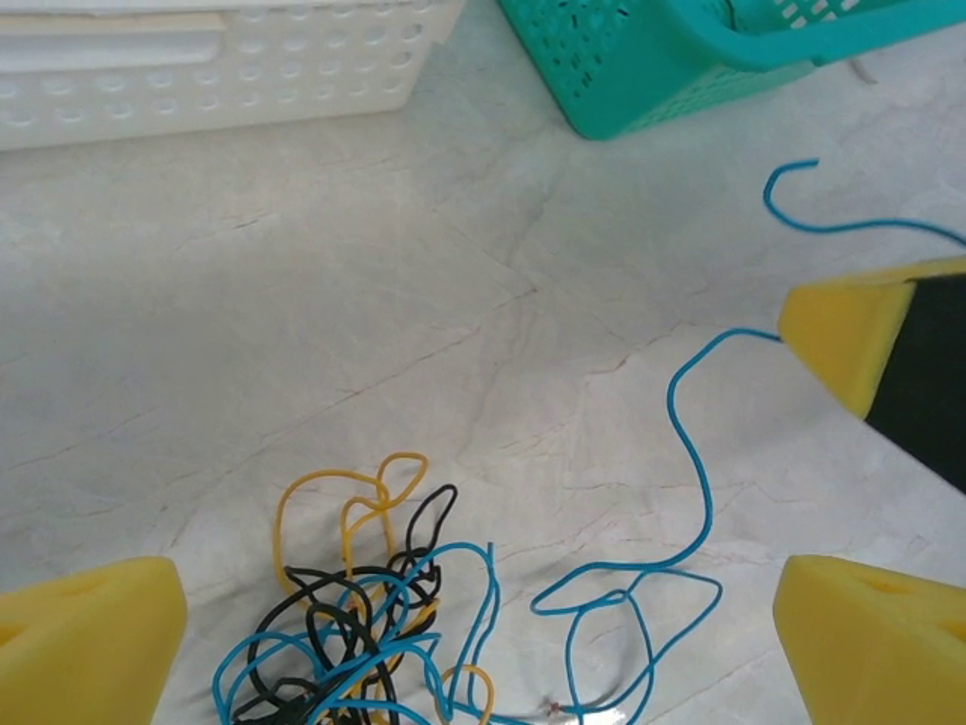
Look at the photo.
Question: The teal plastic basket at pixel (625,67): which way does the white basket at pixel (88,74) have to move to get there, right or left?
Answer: right

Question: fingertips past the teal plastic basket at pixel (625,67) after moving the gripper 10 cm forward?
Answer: Nope

